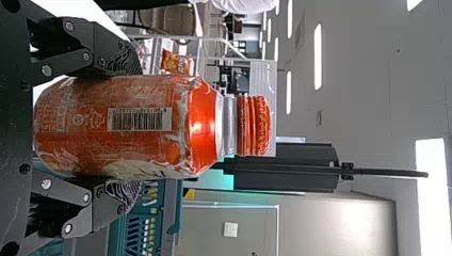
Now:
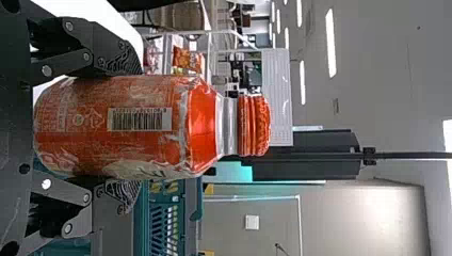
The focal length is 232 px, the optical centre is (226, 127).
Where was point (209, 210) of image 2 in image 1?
[189, 216]
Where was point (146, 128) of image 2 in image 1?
moved
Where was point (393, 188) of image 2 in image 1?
[368, 201]
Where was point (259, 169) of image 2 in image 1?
[241, 177]
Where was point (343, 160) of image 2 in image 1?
[323, 174]
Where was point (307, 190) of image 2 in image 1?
[286, 199]
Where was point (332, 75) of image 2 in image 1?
[317, 87]
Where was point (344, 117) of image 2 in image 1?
[327, 130]
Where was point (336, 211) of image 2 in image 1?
[313, 222]
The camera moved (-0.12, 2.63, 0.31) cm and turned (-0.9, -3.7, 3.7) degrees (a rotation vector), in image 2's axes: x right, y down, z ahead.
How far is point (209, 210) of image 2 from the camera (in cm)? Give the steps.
In image 1: (189, 216)
Lens distortion: small
Corrected for the turn = (189, 216) rotated by (0.9, 3.7, -3.7) degrees = (210, 213)
Parallax in y = 213 − 210 = 3 px, too small to triangulate
Depth ≈ 226.5 cm
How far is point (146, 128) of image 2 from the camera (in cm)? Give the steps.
In image 1: it moved, so can't triangulate
Depth ≈ 12.6 cm
